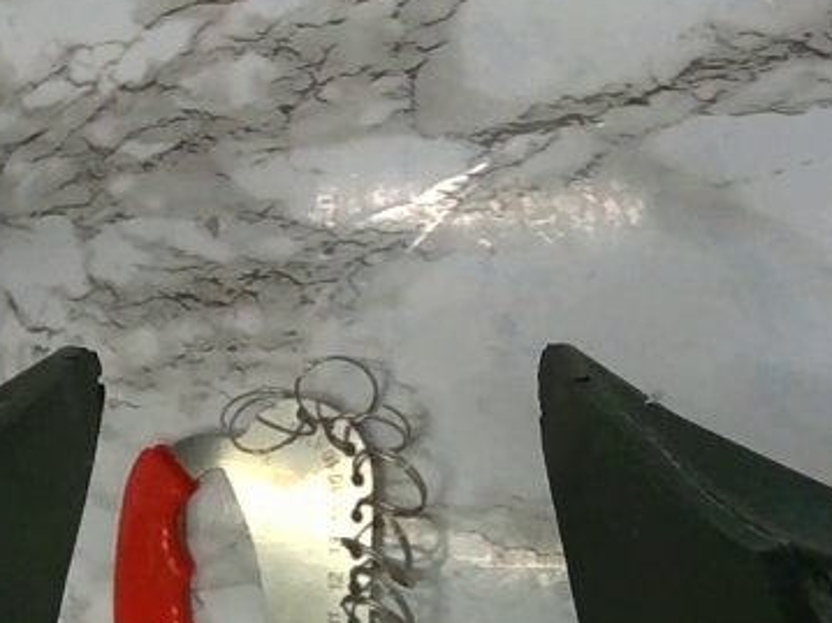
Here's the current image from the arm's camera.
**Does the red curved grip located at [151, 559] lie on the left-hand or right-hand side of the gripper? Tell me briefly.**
Relative to my fingers, the red curved grip located at [151, 559] is on my left.

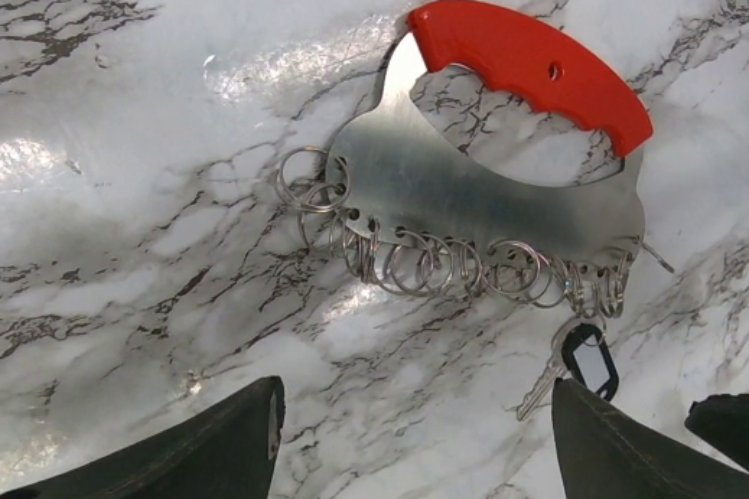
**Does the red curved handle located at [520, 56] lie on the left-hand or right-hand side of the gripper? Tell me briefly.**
Relative to my fingers, the red curved handle located at [520, 56] is on my right.

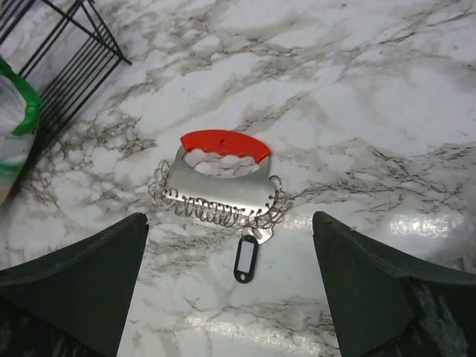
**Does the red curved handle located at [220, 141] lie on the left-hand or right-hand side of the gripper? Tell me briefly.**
Relative to my fingers, the red curved handle located at [220, 141] is on my left.

